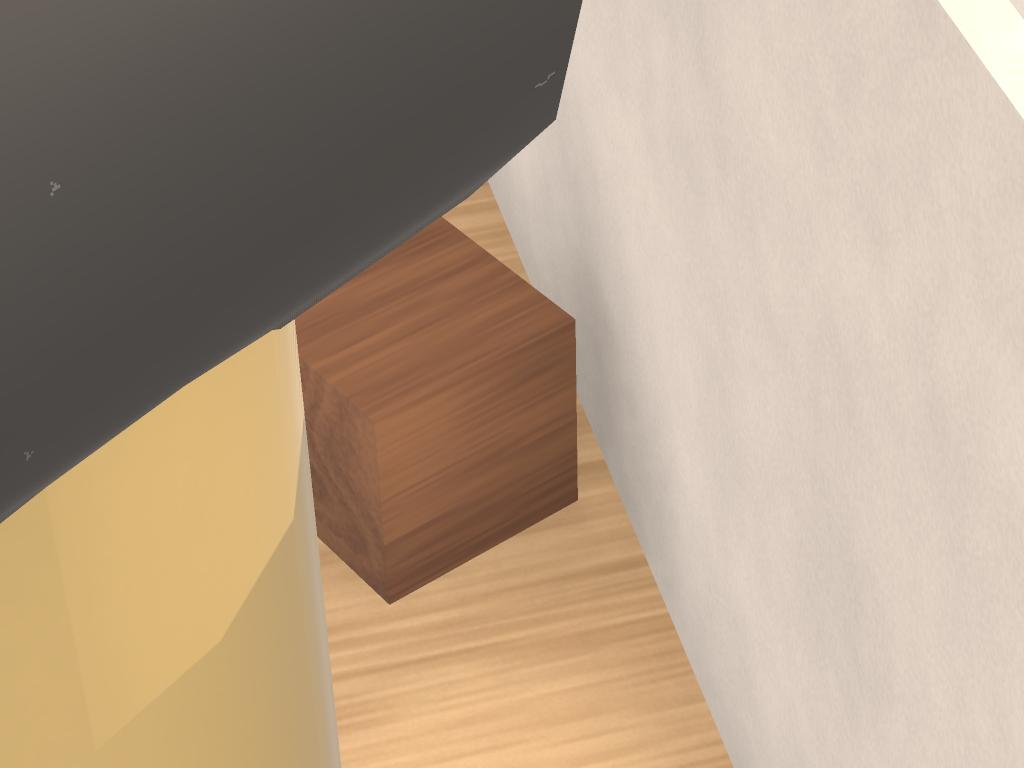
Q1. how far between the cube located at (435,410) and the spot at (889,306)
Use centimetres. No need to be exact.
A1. 14cm

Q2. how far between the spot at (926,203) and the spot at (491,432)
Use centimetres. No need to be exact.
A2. 17cm

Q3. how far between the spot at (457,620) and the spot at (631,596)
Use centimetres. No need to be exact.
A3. 3cm

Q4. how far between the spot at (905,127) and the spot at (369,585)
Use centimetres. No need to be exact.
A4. 19cm

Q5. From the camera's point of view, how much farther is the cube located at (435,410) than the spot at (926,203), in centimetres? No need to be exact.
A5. 14cm

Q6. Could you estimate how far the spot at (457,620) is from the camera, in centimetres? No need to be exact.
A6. 43cm

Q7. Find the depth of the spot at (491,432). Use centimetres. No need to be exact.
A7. 43cm

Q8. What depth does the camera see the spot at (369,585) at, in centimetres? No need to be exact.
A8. 44cm

